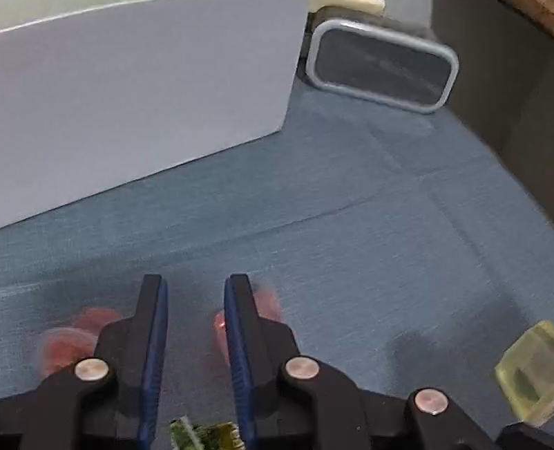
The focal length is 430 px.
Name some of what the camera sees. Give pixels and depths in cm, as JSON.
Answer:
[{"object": "white box", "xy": [65, 115], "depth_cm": 18.7}]

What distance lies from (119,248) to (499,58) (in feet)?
3.34

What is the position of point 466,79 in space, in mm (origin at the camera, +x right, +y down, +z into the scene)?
(459, -321, 889)

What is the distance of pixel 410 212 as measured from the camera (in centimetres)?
28.8

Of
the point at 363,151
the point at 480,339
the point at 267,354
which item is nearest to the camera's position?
the point at 267,354

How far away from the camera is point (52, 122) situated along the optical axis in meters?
0.18

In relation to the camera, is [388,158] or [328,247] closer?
[328,247]

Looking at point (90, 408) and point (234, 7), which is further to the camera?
point (234, 7)

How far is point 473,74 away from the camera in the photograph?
2.918ft

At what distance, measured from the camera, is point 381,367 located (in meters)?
0.21

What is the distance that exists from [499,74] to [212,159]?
3.185 feet

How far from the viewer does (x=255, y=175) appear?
0.922ft

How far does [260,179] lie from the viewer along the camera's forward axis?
28.0 centimetres

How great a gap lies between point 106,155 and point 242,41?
0.10 m

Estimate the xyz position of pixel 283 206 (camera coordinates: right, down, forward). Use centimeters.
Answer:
(0.4, -1.2, 26.8)

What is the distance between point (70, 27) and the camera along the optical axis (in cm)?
15.5

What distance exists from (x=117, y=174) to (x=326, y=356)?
159 mm

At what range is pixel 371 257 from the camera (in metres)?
0.26
